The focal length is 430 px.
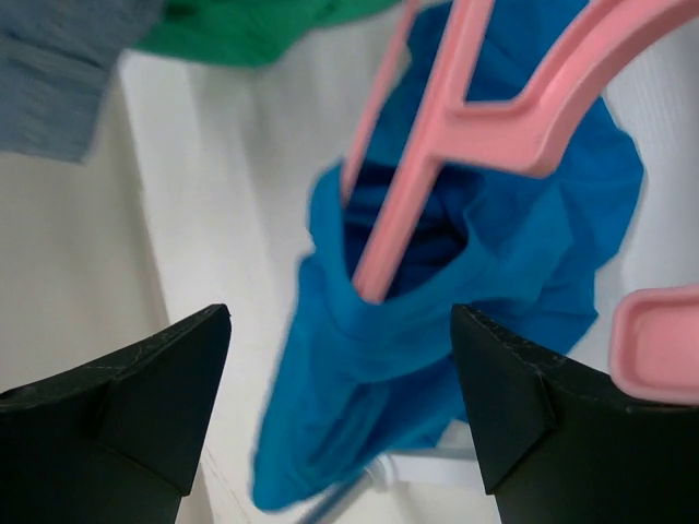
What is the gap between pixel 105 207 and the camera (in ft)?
2.114

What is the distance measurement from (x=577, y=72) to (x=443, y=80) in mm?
45

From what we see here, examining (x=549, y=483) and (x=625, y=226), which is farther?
(x=625, y=226)

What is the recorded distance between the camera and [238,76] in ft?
1.740

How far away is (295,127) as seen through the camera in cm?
49.3

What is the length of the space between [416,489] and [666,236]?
34.9cm

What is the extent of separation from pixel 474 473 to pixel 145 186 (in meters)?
0.607

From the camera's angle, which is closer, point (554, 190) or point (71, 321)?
point (554, 190)

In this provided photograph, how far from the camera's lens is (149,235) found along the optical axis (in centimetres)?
67.8

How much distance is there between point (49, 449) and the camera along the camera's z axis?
0.207 feet

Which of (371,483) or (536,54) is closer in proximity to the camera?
(536,54)

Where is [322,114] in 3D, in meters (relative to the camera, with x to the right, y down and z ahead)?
(-0.033, -0.170, 0.470)

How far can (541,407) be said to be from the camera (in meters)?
0.076

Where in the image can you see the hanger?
(486, 135)

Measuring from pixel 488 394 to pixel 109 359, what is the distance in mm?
90

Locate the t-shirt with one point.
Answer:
(437, 295)

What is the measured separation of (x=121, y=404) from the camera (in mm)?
82

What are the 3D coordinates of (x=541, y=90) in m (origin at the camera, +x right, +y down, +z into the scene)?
(0.046, -0.044, 0.104)

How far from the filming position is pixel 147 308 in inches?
26.65
